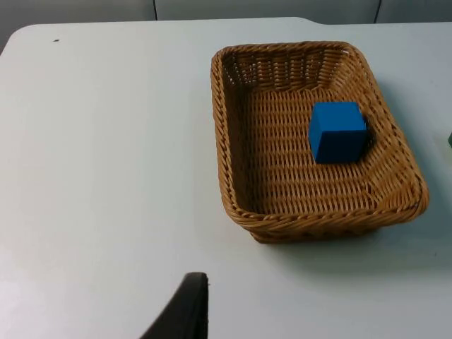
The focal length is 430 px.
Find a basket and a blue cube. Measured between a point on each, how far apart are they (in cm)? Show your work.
Basket: at (318, 222), depth ≈ 39.7 cm
Blue cube: at (338, 131), depth ≈ 47.9 cm
Difference across the image ≈ 10.0 cm
Depth difference = 47.9 − 39.7 = 8.2 cm
Total distance = √(difference across the image² + depth difference²) = √(10.0² + 8.2²) = 12.9 cm
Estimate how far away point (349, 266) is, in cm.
44.2
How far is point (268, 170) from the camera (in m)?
0.514
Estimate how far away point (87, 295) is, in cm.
42.3
